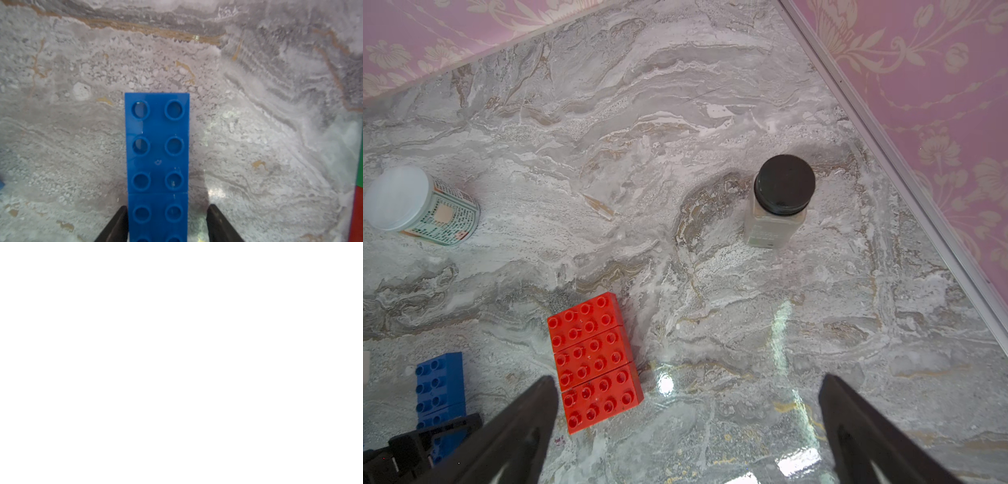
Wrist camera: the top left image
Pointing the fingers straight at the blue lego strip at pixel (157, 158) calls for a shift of 6 millimeters left and 43 millimeters up.
